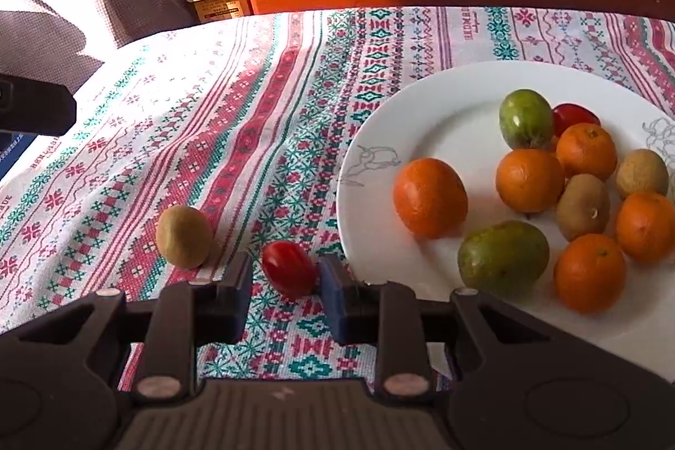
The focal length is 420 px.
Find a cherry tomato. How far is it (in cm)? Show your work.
Location: (289, 270)
Edge pixels: (272, 242), (304, 295)
Size in the image = √((304 - 272)² + (295 - 242)²) = 62 px
Actual size ≈ 2.6 cm
Distance from the camera = focal length · actual size / size in the image = 420 · 2.6 / 62 = 17.6 cm
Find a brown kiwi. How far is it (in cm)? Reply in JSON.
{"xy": [584, 206], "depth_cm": 13.5}
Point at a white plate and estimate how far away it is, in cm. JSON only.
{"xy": [415, 117], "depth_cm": 21.7}
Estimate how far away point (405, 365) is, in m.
0.06
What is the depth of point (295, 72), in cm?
29.9
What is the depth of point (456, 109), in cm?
21.9
